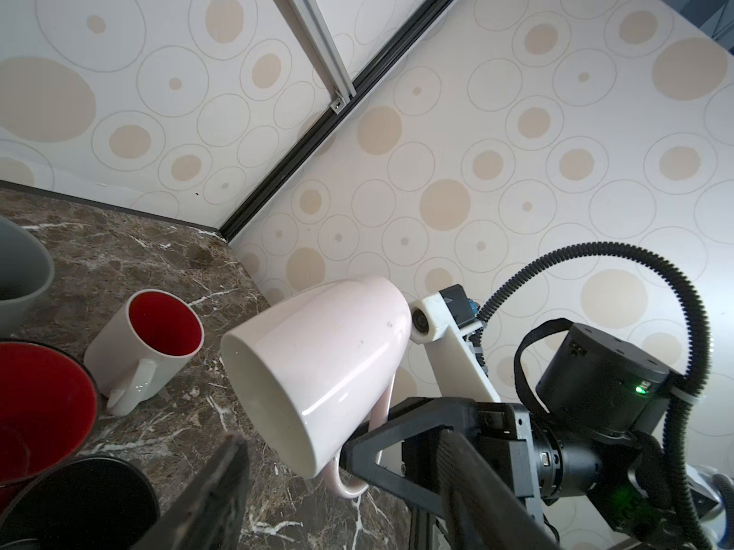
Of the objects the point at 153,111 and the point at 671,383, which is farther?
the point at 153,111

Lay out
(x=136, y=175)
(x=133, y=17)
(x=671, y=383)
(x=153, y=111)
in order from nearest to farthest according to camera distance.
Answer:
(x=671, y=383)
(x=133, y=17)
(x=153, y=111)
(x=136, y=175)

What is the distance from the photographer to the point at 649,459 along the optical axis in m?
0.234

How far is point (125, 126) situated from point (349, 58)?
43.9 cm

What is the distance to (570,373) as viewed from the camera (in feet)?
0.756

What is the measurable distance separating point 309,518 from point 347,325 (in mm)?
370

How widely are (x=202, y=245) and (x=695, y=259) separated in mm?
920

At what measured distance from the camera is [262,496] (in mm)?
365

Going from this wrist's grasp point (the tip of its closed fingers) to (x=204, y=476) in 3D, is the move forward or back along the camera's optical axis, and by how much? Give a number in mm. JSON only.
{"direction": "back", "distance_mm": 22}

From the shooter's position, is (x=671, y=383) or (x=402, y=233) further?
(x=402, y=233)

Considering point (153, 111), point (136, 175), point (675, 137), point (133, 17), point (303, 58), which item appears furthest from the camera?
point (675, 137)

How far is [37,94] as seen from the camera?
33.4 centimetres

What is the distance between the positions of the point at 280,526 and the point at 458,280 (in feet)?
1.673

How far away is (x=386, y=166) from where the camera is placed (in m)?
0.712

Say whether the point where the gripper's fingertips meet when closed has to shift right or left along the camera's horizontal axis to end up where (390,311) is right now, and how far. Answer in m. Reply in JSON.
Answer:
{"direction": "right", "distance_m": 0.022}

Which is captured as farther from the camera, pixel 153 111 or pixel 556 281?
pixel 556 281

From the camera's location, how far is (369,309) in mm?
176

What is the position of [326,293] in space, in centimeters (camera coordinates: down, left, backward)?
(1.0, 2.4, -17.5)

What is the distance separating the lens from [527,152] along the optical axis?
0.651 meters

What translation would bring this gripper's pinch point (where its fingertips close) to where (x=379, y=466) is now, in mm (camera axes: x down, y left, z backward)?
(50, -15, -81)

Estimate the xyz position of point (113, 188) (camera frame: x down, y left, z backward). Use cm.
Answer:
(-13.6, 42.7, -48.4)

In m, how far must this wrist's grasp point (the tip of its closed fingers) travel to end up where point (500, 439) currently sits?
0.138

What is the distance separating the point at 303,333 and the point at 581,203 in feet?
2.206

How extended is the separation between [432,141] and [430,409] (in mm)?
615

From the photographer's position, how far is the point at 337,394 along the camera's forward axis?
144 millimetres

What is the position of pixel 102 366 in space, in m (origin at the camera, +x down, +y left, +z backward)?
(0.083, 0.257, -0.278)

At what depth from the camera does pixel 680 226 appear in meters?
0.598
